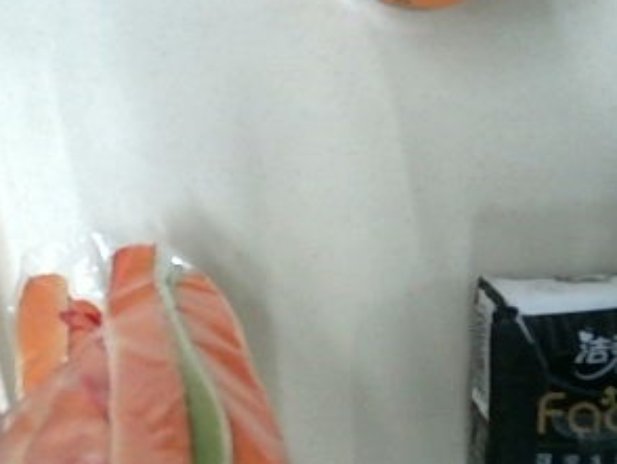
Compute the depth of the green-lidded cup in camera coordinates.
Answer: Can't see any green-lidded cup
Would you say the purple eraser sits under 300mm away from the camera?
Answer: No purple eraser in view
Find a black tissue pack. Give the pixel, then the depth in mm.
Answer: 586,412, 207mm
